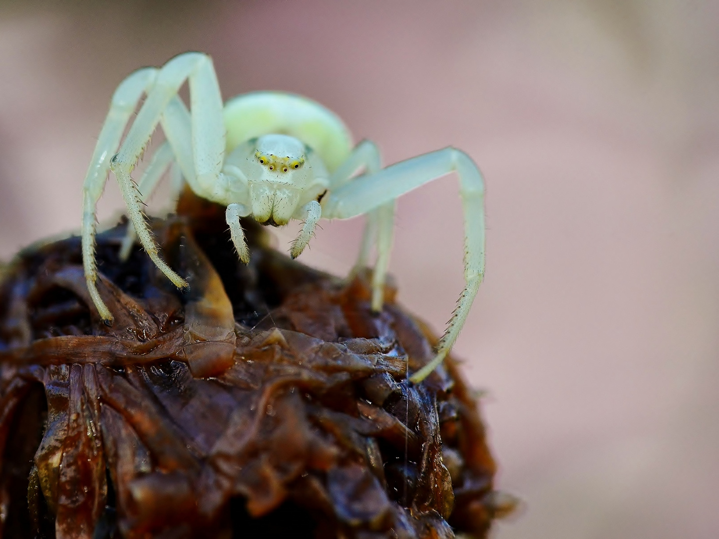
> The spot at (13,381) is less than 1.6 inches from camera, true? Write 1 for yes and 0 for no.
1
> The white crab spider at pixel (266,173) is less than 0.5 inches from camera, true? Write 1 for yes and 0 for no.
0
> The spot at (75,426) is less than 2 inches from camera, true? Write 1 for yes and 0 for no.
1
